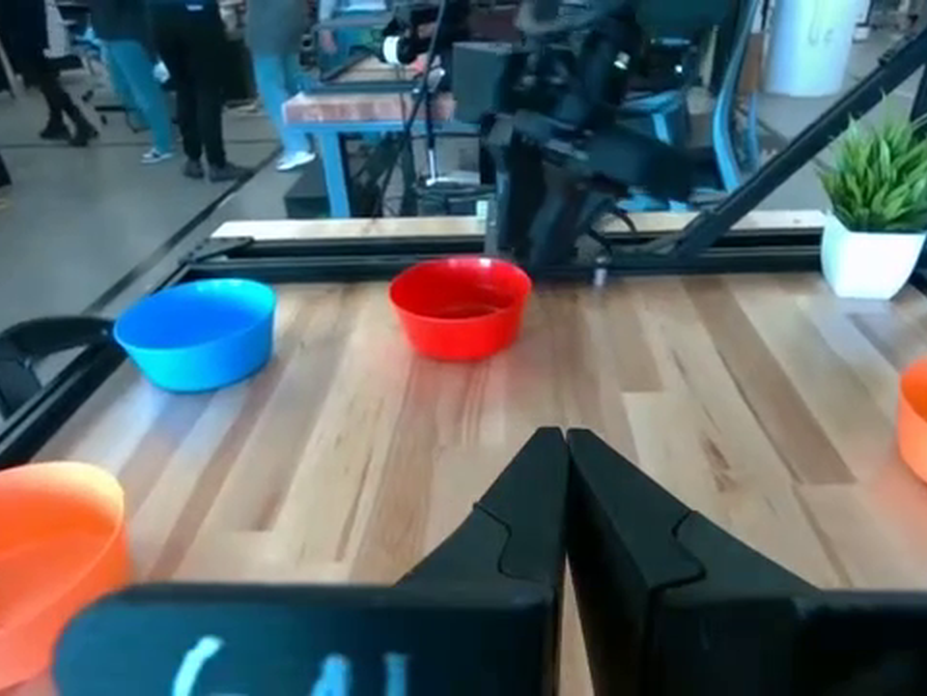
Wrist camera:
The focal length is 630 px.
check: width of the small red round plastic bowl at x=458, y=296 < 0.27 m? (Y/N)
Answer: Y
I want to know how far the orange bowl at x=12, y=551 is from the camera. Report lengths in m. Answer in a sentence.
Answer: The camera is 0.34 m from the orange bowl at x=12, y=551.
